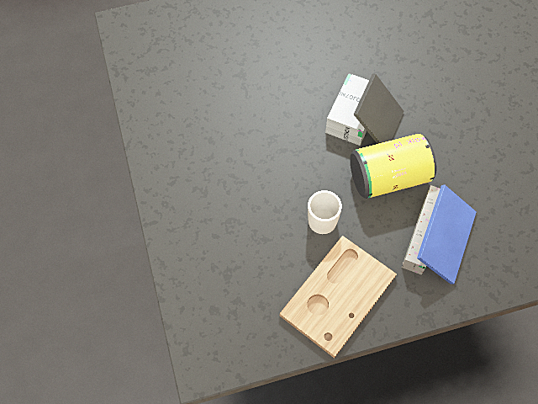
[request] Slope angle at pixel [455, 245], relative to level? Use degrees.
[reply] 38
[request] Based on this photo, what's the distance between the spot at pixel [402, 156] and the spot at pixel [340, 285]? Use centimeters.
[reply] 20.6
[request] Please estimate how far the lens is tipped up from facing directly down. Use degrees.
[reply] 25
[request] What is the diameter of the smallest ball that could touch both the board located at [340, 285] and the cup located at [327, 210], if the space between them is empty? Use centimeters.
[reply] 1.7
